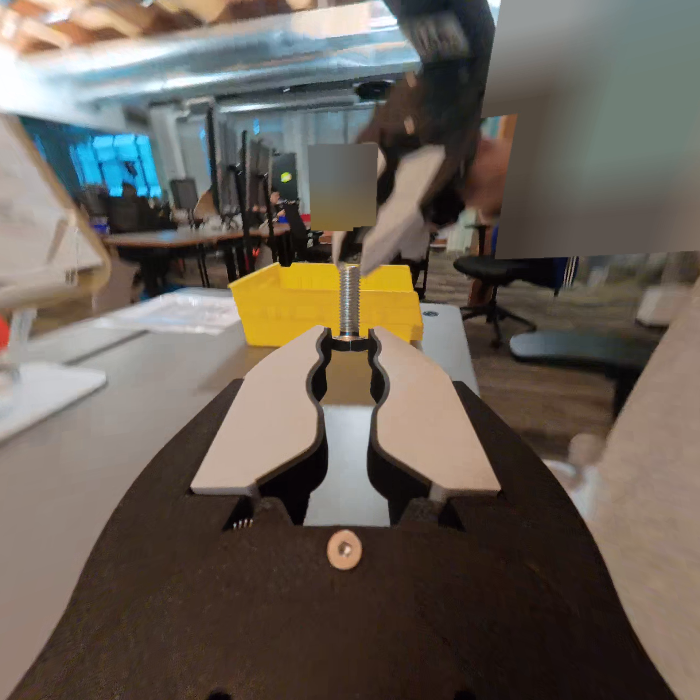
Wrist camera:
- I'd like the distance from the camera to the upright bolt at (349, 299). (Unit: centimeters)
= 13.2
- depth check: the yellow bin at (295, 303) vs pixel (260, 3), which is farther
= pixel (260, 3)
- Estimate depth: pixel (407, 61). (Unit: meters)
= 4.071
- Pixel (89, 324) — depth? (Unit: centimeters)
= 60.3
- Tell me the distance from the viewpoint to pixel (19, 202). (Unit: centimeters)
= 31.9
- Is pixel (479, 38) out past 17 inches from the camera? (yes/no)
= No.
